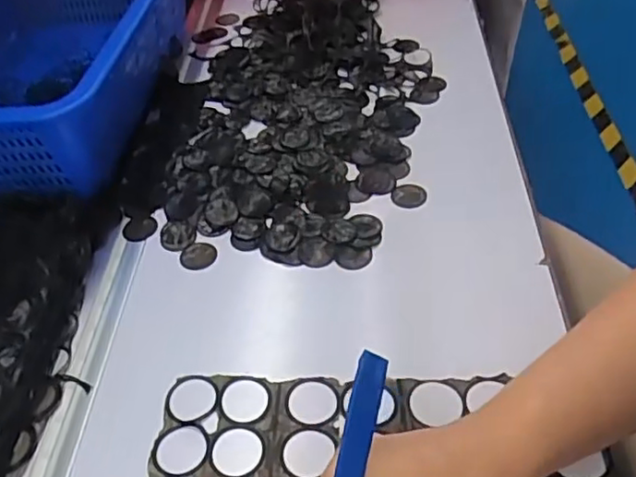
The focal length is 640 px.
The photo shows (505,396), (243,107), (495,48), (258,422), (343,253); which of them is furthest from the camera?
(495,48)

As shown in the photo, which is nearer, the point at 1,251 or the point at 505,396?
the point at 505,396

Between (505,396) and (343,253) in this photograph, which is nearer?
(505,396)

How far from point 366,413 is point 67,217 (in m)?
0.34

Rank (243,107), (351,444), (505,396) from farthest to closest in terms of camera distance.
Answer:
1. (243,107)
2. (505,396)
3. (351,444)

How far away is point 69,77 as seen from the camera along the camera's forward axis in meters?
0.67

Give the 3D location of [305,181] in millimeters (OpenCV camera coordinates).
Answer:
(-11, -47, 525)

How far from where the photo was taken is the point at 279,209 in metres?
0.51

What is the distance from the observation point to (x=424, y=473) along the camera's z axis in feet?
0.91

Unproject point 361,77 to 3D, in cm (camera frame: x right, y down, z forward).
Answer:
(4.2, -15.8, 62.5)

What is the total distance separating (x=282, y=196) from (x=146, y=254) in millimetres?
116

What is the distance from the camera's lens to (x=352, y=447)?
10.54 inches

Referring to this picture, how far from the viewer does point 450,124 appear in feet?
1.86

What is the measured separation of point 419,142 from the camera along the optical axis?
55.3cm

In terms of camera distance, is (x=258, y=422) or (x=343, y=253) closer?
(x=258, y=422)

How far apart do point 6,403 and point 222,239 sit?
0.18m

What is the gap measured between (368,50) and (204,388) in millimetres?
409

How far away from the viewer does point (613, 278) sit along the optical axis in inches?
23.90

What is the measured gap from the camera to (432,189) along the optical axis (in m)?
0.52

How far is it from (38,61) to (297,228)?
1.381 ft

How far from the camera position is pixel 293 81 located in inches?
24.89

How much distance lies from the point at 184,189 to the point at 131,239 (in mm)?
62

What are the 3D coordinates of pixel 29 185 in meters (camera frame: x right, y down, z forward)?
(-0.235, -0.043, 0.512)
